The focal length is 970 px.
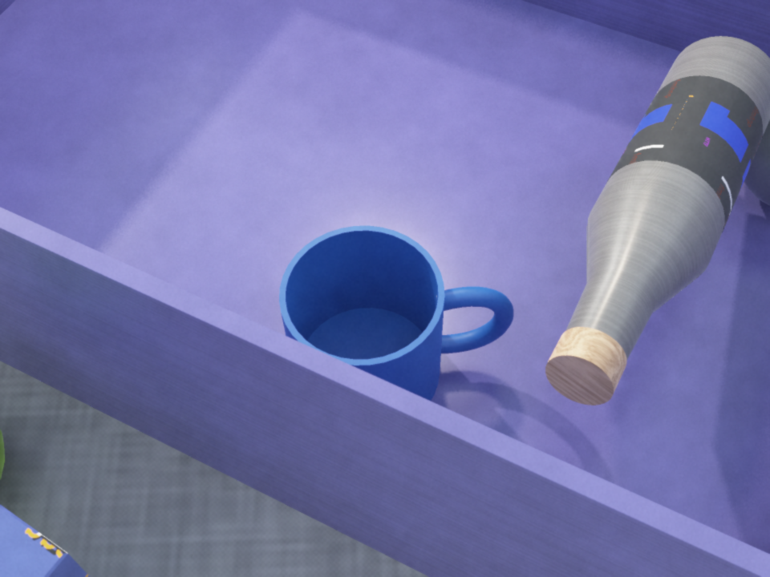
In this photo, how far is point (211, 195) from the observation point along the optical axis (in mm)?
591

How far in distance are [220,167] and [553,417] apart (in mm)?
257

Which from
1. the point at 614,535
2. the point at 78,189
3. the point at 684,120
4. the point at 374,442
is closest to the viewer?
the point at 614,535

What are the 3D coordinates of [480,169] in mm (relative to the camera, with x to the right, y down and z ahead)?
(59, -73, 599)

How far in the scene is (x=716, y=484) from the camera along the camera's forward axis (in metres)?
0.49

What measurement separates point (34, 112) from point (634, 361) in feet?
1.34

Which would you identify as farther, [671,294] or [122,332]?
[671,294]

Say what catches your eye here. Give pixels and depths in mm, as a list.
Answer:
- bottle (663, 207): 437 mm

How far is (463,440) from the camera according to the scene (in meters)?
0.32

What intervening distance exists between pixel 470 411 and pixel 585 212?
15.0 centimetres

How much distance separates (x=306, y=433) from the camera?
1.277ft

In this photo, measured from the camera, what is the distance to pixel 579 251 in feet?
1.85

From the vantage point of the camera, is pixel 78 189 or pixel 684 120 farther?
pixel 78 189

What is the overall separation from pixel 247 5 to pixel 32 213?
8.50 inches

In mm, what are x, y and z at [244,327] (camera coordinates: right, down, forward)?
(-50, 14, 346)

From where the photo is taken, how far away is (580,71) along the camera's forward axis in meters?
0.64

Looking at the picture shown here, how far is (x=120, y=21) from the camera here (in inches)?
26.63

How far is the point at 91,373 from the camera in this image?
469mm
